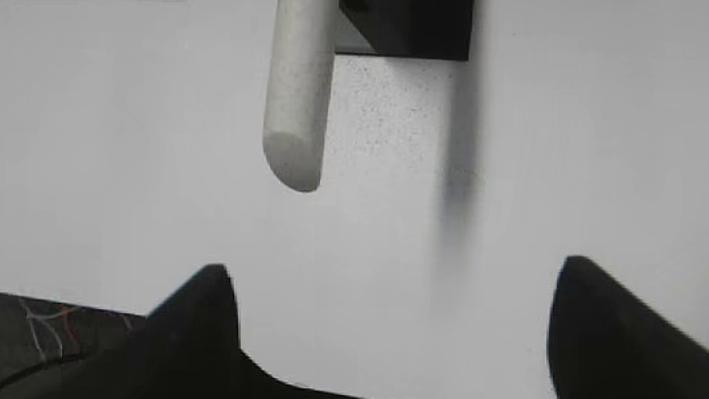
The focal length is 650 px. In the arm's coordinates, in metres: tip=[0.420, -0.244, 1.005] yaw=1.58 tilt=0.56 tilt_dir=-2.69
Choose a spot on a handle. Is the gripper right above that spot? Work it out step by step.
Handle: pixel (307, 12)
Spot straight below the gripper: (498, 253)
Error right in the picture ≈ -0.047 m
Error up in the picture ≈ 0.085 m
Picture right, in the arm's axes = (cos(yaw), sin(yaw)) = (cos(1.58), sin(1.58)) = (-0.009, 1.000)
Picture up, in the arm's axes = (-sin(yaw), cos(yaw)) = (-1.000, -0.009)
Move = error right × picture right + error up × picture up = -0.047 × (-0.009, 1.000) + 0.085 × (-1.000, -0.009) = (-0.085, -0.048) m
Target = tip + move = (0.420, -0.244) + (-0.085, -0.048) = (0.335, -0.292) m
Length of the move = √((-0.085)² + (-0.048)²) = 0.098 m
Lined up (within 0.02 m)? 0.098 ≥ 0.02, so no
